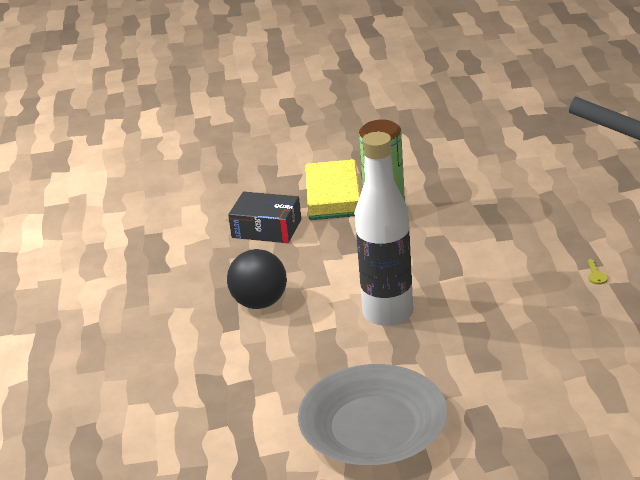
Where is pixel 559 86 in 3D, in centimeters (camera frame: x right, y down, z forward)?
(36.7, -23.5, 186.9)

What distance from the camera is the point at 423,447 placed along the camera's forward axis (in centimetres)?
121.3

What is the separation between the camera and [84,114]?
1924mm

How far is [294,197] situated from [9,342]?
40.6cm

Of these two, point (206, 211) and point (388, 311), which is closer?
point (388, 311)

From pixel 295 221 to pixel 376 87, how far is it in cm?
40.9

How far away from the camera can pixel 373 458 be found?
121.7cm

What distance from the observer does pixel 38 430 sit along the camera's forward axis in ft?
4.307

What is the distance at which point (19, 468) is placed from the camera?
1.266 meters

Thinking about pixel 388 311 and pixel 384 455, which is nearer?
pixel 384 455

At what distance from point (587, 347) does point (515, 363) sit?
0.084 meters

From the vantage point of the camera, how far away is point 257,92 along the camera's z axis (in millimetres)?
1938

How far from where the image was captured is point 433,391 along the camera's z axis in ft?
4.211

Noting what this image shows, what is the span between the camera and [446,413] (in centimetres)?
125.1

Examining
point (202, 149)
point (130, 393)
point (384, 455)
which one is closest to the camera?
point (384, 455)

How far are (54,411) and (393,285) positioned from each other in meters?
0.400

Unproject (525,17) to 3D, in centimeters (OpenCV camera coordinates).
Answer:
(35.2, -38.1, 208.8)
